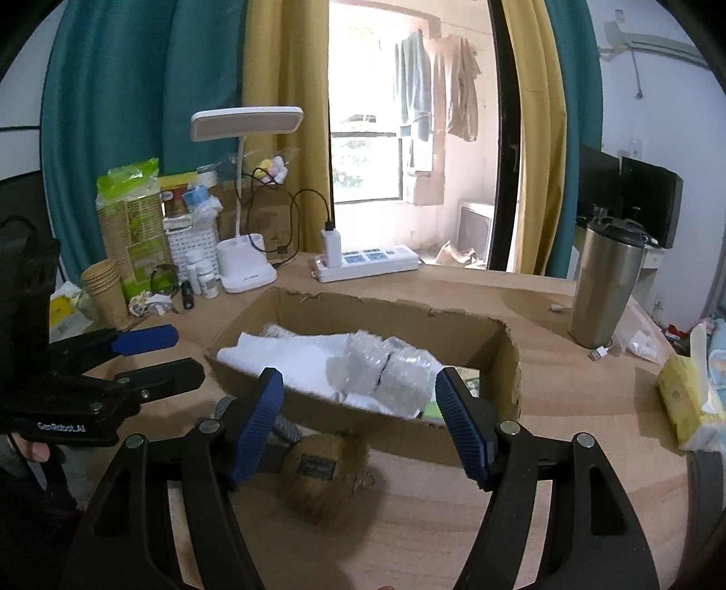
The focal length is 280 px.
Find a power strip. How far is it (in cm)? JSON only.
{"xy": [368, 263], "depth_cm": 48.9}
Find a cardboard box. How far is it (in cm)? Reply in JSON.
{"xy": [408, 439], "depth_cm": 17.0}
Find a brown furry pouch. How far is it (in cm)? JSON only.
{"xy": [322, 472], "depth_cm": 16.2}
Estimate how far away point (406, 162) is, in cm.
229.1
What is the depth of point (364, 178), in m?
2.300
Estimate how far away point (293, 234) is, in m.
0.583
